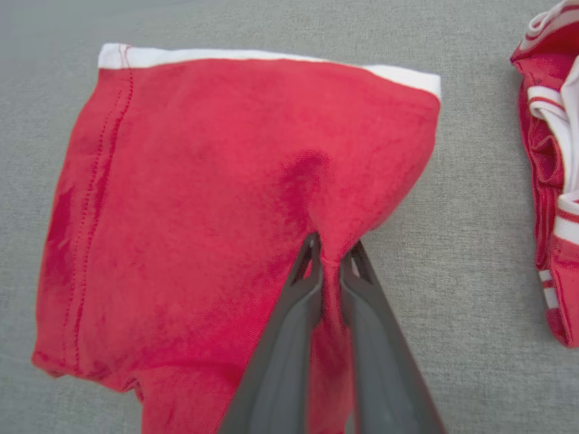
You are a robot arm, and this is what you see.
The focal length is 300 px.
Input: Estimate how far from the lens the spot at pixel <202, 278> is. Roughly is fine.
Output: around 13 centimetres
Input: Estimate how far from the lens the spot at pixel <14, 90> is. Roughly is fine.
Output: around 30 centimetres
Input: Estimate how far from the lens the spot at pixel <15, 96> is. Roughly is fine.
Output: around 29 centimetres
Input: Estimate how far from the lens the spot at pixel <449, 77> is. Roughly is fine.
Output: around 19 centimetres
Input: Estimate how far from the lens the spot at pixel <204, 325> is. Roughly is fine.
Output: around 13 centimetres
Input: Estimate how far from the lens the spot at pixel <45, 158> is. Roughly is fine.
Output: around 24 centimetres
